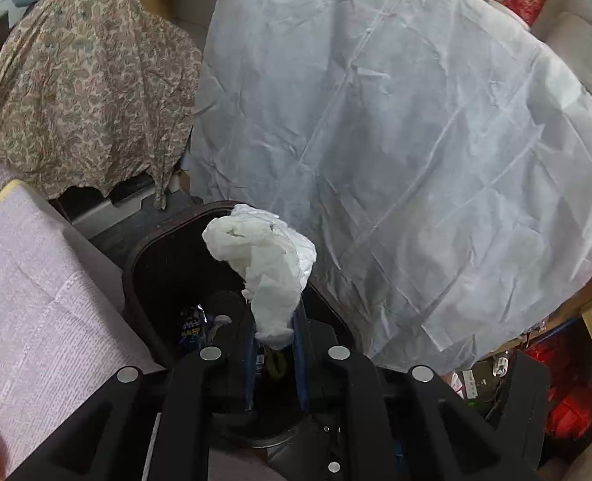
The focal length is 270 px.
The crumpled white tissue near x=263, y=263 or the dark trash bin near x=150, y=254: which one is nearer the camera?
The crumpled white tissue, by the look of it.

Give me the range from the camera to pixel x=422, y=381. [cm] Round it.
Depth: 7 cm.

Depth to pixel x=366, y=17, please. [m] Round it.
Somewhere near 0.24 m.

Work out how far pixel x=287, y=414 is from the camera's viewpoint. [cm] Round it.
It's roughly 29 cm from the lens.

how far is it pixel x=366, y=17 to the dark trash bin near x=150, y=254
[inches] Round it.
Just about 16 in.

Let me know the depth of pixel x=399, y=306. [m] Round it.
Estimated at 0.37 m.

